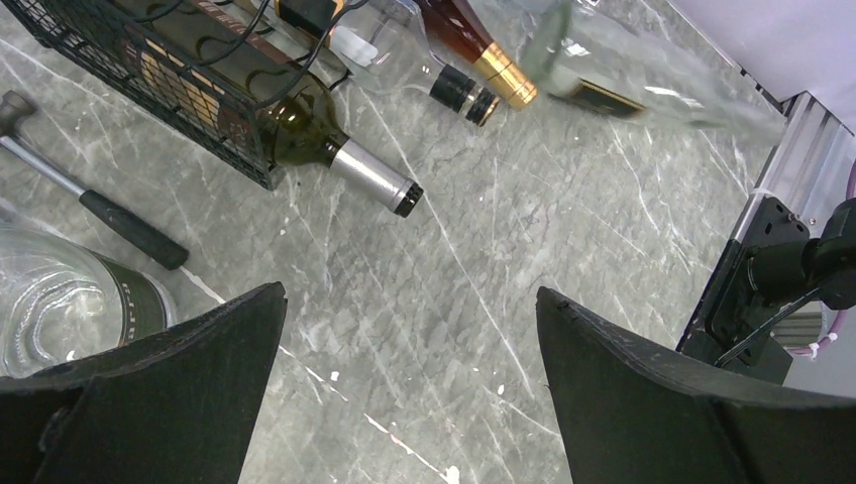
[request] In a left-right flipped copy of this picture, which side would the slender amber wine bottle located at (x=453, y=24) be on relative to the hammer located at (x=140, y=234), right or left? Format: JSON
[reply] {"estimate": "left"}
[request] Seen from the camera, does reaching the hammer located at (x=140, y=234) from its left put the hand between the slender amber wine bottle located at (x=453, y=24) and the hammer located at (x=140, y=234)? Format: JSON
[reply] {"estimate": "no"}
